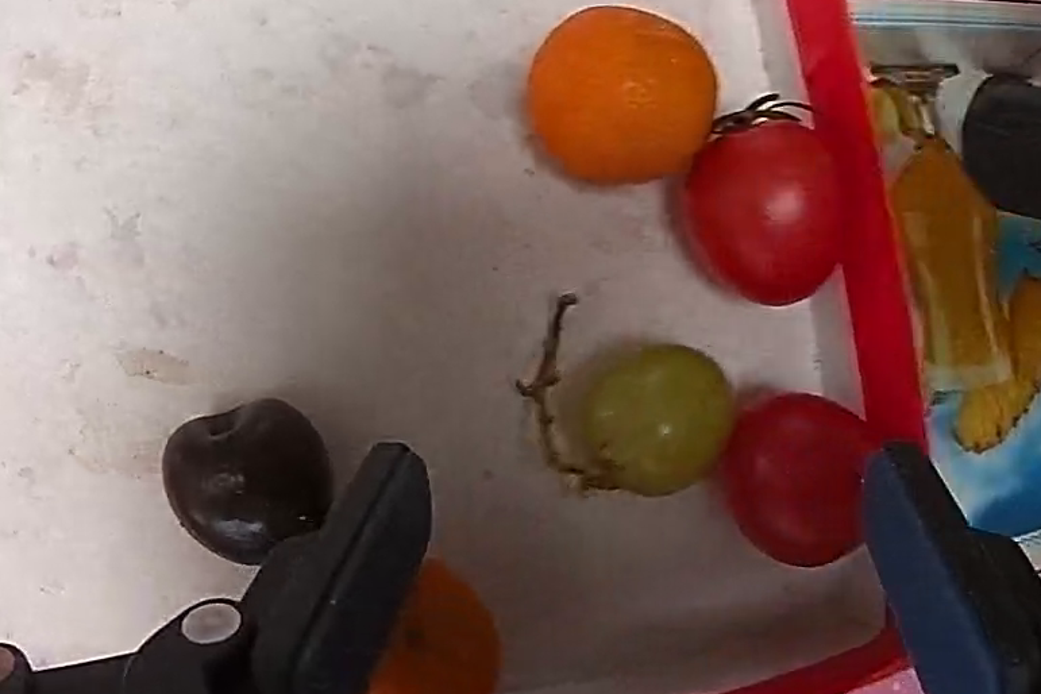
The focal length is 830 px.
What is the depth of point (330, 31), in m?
0.16
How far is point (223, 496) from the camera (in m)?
0.11
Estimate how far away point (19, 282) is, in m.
0.13
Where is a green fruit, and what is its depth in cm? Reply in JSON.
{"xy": [659, 411], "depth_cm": 13.7}
